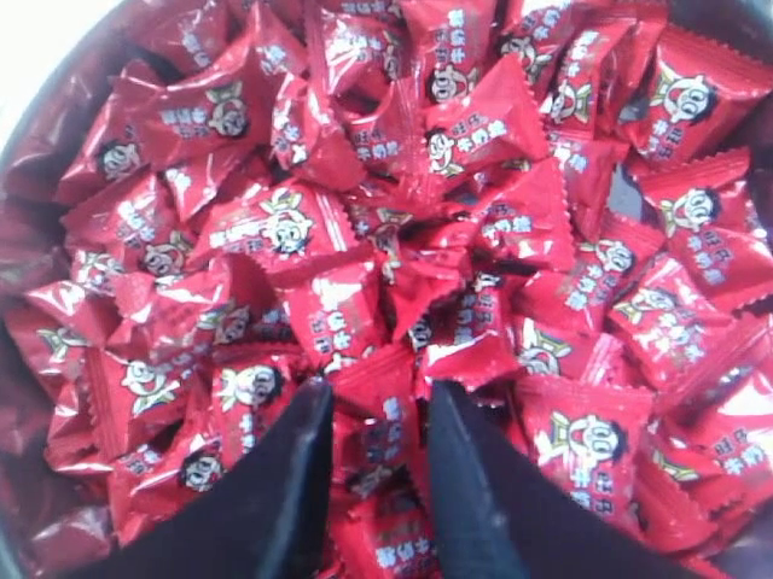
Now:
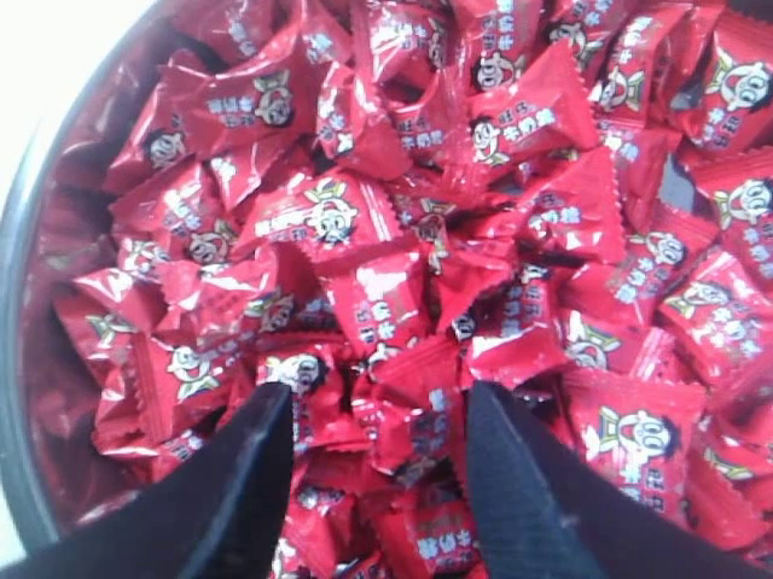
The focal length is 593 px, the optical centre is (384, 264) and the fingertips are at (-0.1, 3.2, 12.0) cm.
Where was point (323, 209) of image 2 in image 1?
[278, 220]
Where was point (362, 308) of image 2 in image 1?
[318, 318]
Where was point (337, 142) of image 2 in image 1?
[292, 153]
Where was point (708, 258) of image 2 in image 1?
[655, 265]
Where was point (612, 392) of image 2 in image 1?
[564, 397]
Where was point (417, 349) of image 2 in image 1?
[372, 358]
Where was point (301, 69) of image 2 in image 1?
[255, 80]
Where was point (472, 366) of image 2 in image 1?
[427, 374]
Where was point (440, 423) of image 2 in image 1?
[394, 432]
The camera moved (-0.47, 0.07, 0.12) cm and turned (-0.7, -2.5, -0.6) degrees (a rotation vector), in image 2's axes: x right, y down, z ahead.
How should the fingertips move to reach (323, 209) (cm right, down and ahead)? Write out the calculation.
In image 1: (278, 220)
Lens distortion: small
Without the rotation = (278, 220) rotated by (0.7, 2.5, 0.6) degrees = (305, 212)
Shift in x = 305 − 323 = -18 px
Pixels from centre = 305 − 384 = -79 px
Depth = (focal length × move right − pixels from centre × move ahead) ÷ shift = (593 × (-0.47) − (-79) × 0.12) ÷ (-18) = (-278.71 − (-9.48)) ÷ (-18) = -269.23 ÷ (-18) = 15.0 cm
Right of the camera = (x − centre x) × depth ÷ focal length = (323 − 384) × 15.0 ÷ 593 = -1.5 cm
Down from the camera = (y − centre y) × depth ÷ focal length = (209 − 264) × 15.0 ÷ 593 = -1.4 cm
Offset = (right, down, depth) − fingertips = (-1.5, -1.4, 15.0) − (-0.1, 3.2, 12.0) = (-1.4, -4.6, 3.0) cm
Between the fingers? no
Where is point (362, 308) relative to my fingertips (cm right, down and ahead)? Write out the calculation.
In image 1: (318, 318)
Lens distortion: small
Without the rotation = (318, 318) rotated by (0.7, 2.5, 0.6) degrees = (344, 310)
Shift in x = 344 − 362 = -18 px
Pixels from centre = 344 − 384 = -40 px
Depth = (focal length × move right − pixels from centre × move ahead) ÷ shift = (593 × (-0.47) − (-40) × 0.12) ÷ (-18) = (-278.71 − (-4.8)) ÷ (-18) = -273.91 ÷ (-18) = 15.2 cm
Right of the camera = (x − centre x) × depth ÷ focal length = (362 − 384) × 15.2 ÷ 593 = -0.6 cm
Down from the camera = (y − centre y) × depth ÷ focal length = (308 − 264) × 15.2 ÷ 593 = 1.1 cm
Offset = (right, down, depth) − fingertips = (-0.6, 1.1, 15.2) − (-0.1, 3.2, 12.0) = (-0.5, -2.1, 3.2) cm
Between the fingers? no
